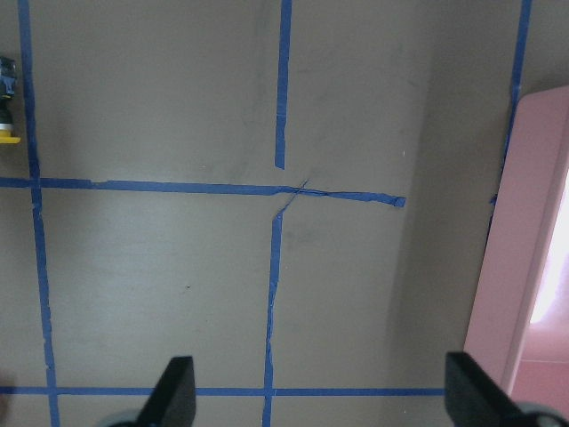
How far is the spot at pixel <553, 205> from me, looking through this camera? 0.345 metres.
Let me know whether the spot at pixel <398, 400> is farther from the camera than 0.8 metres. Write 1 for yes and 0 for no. 0
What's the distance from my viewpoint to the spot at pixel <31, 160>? 0.404 metres.
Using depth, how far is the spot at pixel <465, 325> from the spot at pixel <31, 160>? 0.495 metres.
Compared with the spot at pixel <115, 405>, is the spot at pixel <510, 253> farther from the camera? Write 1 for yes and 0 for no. 0
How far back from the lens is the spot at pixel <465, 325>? 0.474 metres.
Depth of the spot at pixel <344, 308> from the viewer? 0.460 metres.
